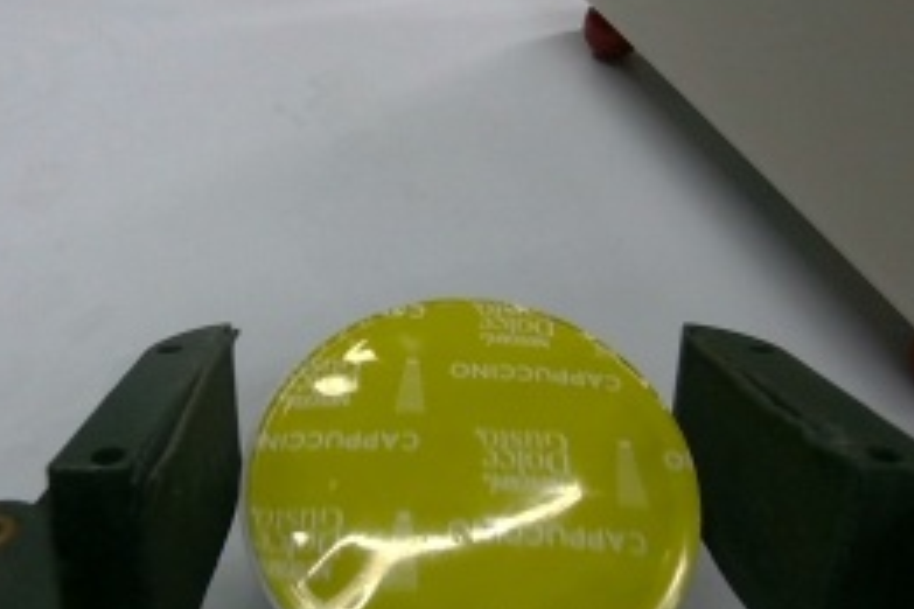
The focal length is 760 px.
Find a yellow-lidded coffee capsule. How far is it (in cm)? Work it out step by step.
Location: (474, 495)
Edge pixels: (246, 509), (698, 509)
Apparent size = 698 − 246 = 452 px
Real size ≈ 4.3 cm
Depth = focal length × real size / apparent size = 760 × 4.3 / 452 = 7.2 cm
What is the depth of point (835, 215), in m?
0.135
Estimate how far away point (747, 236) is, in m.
0.166
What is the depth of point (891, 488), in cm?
6.6
